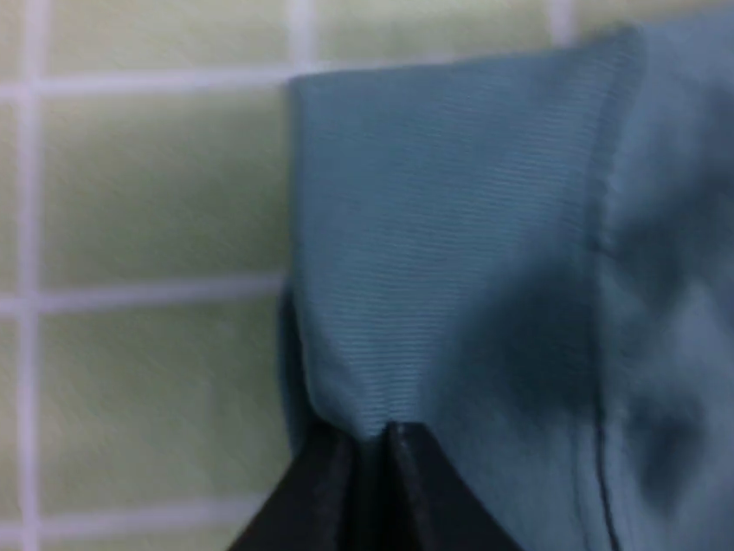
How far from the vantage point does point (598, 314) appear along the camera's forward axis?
0.490 ft

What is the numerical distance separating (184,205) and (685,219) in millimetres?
98

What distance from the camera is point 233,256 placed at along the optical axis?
0.15m

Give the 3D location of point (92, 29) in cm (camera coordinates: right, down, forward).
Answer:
(-5.6, -5.0, 16.0)

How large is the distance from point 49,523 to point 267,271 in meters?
0.06

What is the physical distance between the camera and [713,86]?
158 mm

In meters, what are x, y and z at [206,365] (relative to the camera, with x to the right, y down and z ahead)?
(-0.031, 0.017, 0.148)

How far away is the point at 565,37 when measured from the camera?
16.4 centimetres

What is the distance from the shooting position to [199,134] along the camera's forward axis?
0.16 m

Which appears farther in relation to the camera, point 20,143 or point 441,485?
point 20,143

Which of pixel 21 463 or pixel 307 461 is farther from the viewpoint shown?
pixel 21 463

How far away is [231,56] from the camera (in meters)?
0.16

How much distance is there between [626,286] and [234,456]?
0.266 ft

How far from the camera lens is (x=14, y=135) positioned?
0.15m

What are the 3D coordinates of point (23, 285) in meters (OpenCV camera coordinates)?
(-0.066, 0.002, 0.150)

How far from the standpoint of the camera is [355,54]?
0.16m

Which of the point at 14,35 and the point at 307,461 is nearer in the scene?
the point at 307,461

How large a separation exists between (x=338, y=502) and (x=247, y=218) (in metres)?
0.08

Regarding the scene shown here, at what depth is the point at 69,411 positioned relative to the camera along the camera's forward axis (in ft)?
0.48

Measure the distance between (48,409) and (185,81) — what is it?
7.0 cm

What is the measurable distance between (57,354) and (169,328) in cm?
2.1
